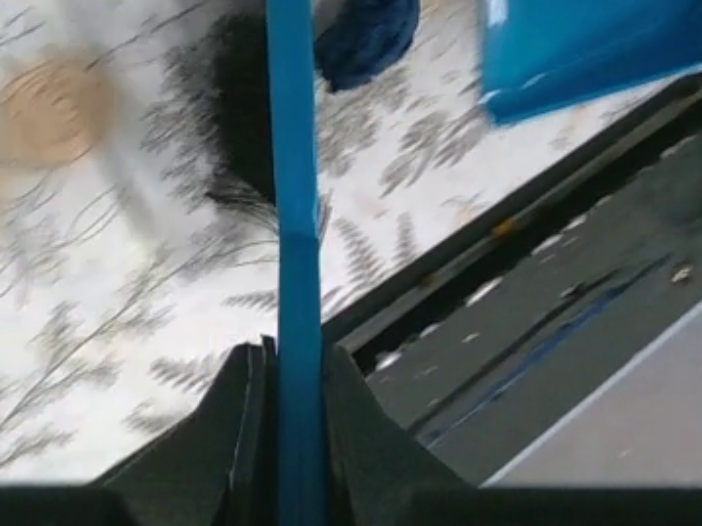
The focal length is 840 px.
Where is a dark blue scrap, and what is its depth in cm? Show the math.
Location: (364, 42)
Edge pixels: (346, 0), (392, 65)
Apparent size = sqrt((392 - 346)^2 + (65 - 0)^2) = 80 px
Physical size ≈ 2.2 cm
Depth = focal length * physical size / apparent size = 840 * 2.2 / 80 = 23.1 cm
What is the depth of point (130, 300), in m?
0.238
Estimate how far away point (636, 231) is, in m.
0.378
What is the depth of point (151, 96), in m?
0.212
